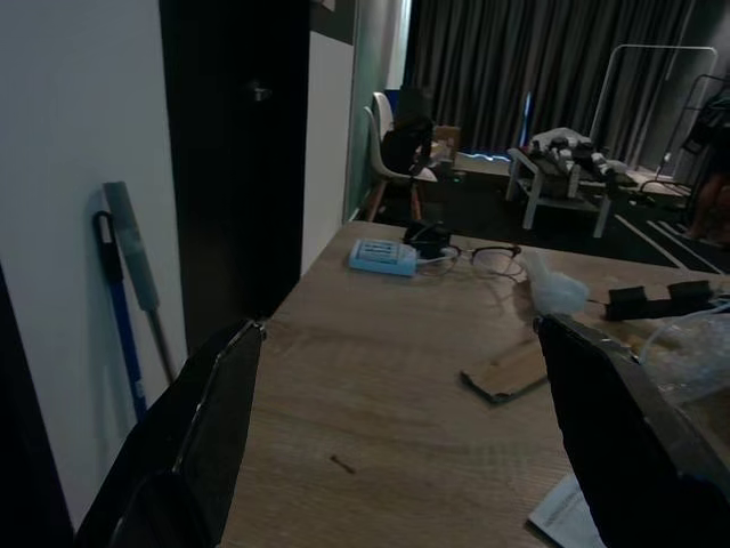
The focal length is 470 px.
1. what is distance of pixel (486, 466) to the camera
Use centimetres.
Depth: 29.6 centimetres.
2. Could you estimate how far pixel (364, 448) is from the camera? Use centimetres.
Its depth is about 30.0 centimetres.
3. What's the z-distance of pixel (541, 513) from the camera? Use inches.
Approximately 10.5 inches.
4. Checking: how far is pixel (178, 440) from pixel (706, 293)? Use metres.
Close to 0.521 metres.
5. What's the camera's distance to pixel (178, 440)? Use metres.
It's roughly 0.069 metres from the lens.
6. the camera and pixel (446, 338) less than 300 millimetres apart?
No.
